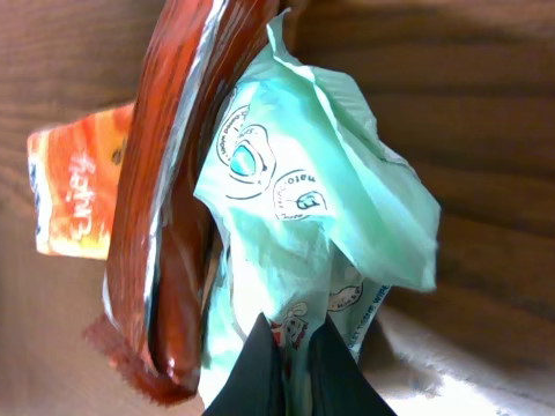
What's the length of the vector from the spot at x=468, y=29 to the spot at x=347, y=148 (inches)? Number only.
Answer: 1.7
Looking at this photo, what's the depth of the spot at x=347, y=148 (inches)? Number only.
Answer: 3.1
Does the gap between the lens and the spot at x=53, y=49 exceed 4.6 inches?
Answer: yes
If I drew a straight line from the spot at x=83, y=163 to the spot at x=454, y=184, how long would it be (inches)? Number only.
Answer: 4.8
If I'm looking through this camera, how far away is the spot at x=164, y=242 (inches)? Number only.
Answer: 3.6
